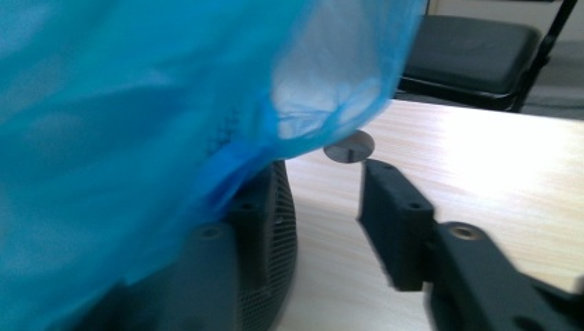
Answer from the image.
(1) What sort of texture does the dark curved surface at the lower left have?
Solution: a fine mesh pattern
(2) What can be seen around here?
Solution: A blue bag, a dark mesh object, a light tabletop with a round disc set in it, a black chair and black gripper fingers.
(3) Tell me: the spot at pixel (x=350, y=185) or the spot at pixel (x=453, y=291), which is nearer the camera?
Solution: the spot at pixel (x=453, y=291)
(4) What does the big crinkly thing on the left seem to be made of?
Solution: thin plastic
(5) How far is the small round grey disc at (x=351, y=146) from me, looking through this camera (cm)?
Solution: 29.3 cm
